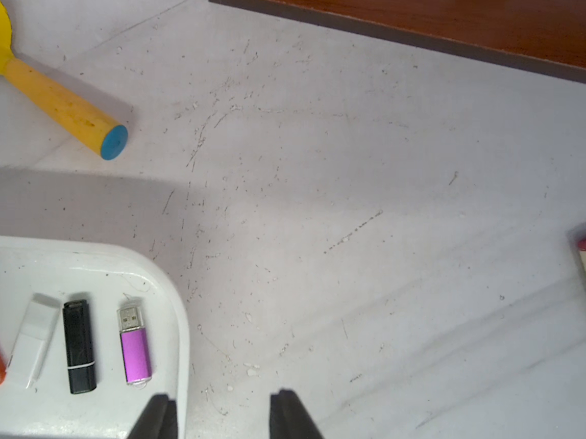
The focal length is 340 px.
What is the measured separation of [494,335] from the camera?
292 mm

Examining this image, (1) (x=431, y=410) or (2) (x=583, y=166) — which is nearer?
(1) (x=431, y=410)

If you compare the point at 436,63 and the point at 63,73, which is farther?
the point at 436,63

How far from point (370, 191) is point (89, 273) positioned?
21.7 centimetres

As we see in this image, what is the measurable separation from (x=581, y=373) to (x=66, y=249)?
36.9cm

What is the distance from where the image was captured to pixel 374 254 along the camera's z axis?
276 mm

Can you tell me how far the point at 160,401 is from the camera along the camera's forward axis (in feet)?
0.267

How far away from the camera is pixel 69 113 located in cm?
20.4

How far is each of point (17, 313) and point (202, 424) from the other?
5.93 inches

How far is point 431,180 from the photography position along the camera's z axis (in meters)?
0.292

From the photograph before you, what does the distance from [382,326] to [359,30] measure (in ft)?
0.697

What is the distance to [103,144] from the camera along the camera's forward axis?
0.667 ft

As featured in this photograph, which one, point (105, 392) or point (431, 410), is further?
point (431, 410)

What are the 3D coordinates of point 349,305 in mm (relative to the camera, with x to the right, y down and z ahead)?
(39, 59, 268)

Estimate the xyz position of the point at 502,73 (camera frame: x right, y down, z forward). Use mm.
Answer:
(161, -110, 314)

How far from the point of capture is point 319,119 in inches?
10.85

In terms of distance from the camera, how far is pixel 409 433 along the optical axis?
27.0 centimetres

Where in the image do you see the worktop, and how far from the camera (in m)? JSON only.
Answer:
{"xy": [321, 181], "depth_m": 0.271}
